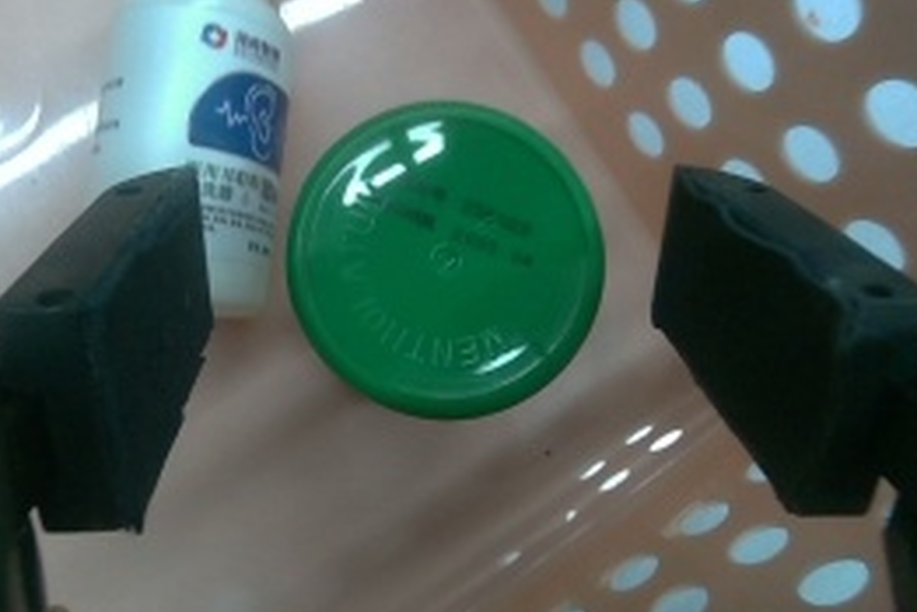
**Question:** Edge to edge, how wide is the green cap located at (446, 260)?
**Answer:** 1.5 inches.

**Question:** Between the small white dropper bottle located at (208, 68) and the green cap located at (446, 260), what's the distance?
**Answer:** 2.1 inches.

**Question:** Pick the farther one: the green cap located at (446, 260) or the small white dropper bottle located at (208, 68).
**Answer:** The small white dropper bottle.

